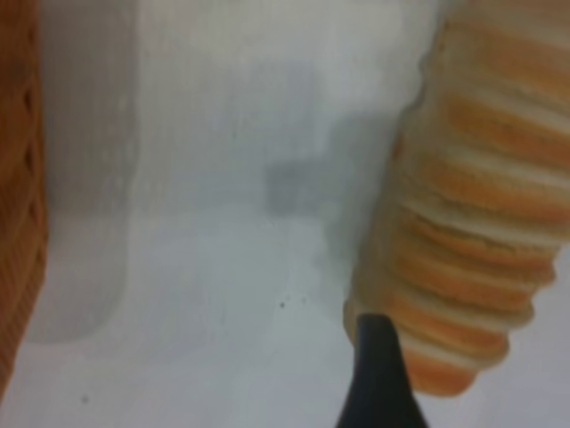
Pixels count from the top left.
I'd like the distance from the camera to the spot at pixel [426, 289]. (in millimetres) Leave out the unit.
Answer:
172
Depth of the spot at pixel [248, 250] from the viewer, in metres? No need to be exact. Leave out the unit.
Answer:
0.22
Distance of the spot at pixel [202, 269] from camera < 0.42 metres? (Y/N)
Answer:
Y
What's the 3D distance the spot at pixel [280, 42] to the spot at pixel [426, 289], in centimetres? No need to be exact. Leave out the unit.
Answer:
10
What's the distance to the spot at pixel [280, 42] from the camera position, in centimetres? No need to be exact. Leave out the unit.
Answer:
19
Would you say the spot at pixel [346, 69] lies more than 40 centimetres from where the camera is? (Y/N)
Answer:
N
